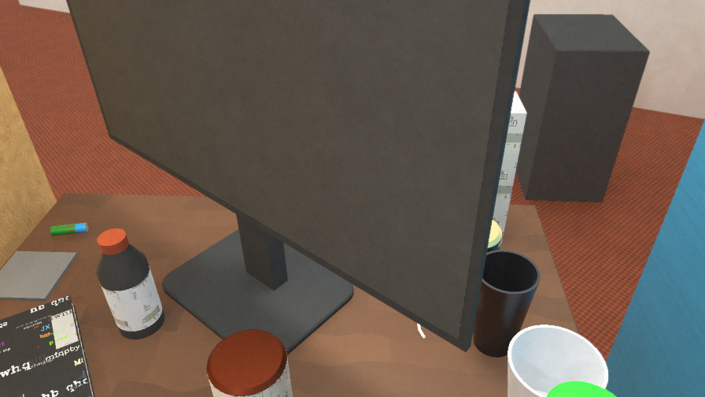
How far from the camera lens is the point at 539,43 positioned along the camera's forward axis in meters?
2.162

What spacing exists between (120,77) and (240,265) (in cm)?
29.0

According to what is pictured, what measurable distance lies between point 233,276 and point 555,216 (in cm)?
179.5

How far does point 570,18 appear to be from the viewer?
220.4cm

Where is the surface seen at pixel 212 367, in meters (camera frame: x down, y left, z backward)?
(0.153, 0.127, -0.495)

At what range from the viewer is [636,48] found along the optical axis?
1931 millimetres

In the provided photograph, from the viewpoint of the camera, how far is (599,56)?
1934 mm

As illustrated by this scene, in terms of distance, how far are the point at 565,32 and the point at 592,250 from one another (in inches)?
32.82

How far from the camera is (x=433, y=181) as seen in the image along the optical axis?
418 millimetres

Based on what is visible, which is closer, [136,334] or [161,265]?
[136,334]

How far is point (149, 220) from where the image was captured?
85.0 centimetres

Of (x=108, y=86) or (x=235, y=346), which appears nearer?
(x=235, y=346)

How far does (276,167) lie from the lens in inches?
21.77

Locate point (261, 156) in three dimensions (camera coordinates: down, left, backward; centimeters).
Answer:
(-4.3, 9.4, -56.2)

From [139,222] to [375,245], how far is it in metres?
0.492

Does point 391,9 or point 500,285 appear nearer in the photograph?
point 391,9

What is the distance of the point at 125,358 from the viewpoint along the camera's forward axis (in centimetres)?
63.8
